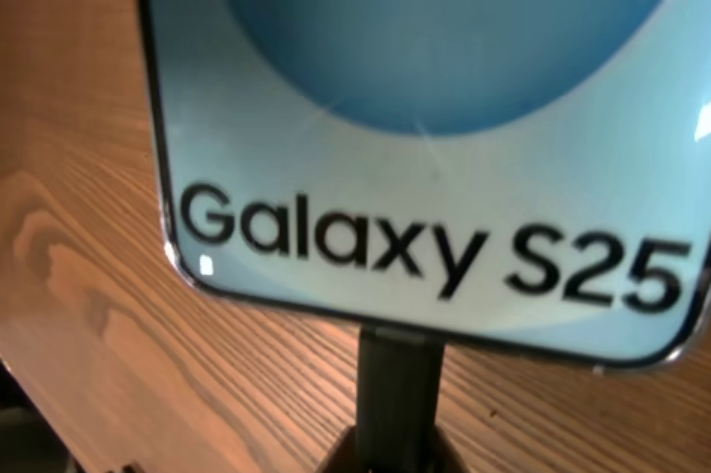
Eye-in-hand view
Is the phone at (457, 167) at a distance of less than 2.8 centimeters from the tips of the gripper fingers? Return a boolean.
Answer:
False
